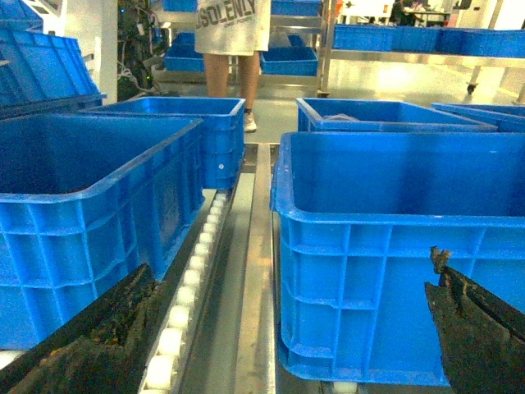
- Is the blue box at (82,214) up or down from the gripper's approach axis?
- down
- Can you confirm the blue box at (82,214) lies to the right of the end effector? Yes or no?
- no
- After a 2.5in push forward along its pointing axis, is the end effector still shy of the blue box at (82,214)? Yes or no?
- yes
